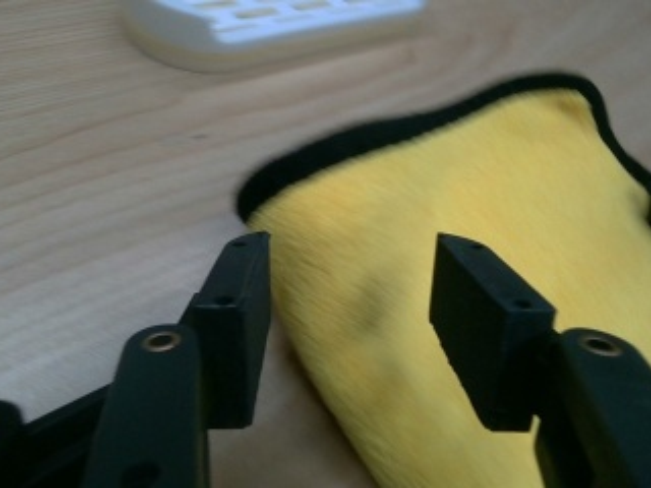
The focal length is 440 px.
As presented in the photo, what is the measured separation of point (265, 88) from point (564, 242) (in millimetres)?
136

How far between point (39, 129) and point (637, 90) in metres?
0.326

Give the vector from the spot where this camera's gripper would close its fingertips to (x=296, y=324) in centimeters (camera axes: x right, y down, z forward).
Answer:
(-1.4, 1.4, 0.7)

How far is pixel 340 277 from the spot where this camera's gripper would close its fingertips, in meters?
0.012

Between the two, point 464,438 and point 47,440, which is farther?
point 464,438

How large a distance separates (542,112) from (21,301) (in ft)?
0.752

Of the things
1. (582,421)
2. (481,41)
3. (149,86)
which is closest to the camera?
(582,421)

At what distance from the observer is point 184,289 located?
127 mm

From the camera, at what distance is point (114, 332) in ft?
0.379

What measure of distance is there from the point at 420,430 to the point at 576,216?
13.2 centimetres

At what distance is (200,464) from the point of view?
4.6 centimetres

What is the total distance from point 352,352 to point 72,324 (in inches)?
2.96

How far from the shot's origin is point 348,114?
0.627 feet

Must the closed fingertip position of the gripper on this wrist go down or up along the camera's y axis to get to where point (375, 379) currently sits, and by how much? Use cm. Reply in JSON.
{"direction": "down", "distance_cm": 2.8}

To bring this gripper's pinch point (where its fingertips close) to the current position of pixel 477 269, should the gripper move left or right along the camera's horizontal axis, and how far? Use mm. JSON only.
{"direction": "right", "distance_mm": 23}

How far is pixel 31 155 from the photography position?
139 millimetres

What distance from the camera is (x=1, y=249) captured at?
0.120m

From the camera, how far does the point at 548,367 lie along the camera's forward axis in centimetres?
7.1

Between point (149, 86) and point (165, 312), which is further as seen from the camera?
point (149, 86)

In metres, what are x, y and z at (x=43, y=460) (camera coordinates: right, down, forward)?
(-0.038, 0.029, 0.058)

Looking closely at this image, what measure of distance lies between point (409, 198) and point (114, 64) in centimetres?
12.8

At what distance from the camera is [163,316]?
121 mm

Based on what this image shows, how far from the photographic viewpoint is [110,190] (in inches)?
5.49

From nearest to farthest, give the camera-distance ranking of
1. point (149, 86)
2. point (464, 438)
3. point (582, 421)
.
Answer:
1. point (582, 421)
2. point (464, 438)
3. point (149, 86)

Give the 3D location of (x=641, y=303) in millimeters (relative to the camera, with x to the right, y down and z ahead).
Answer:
(118, 22, 168)

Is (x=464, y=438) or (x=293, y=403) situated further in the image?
(x=293, y=403)

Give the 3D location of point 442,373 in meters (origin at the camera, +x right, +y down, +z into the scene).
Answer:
(0.028, 0.031, 0.106)
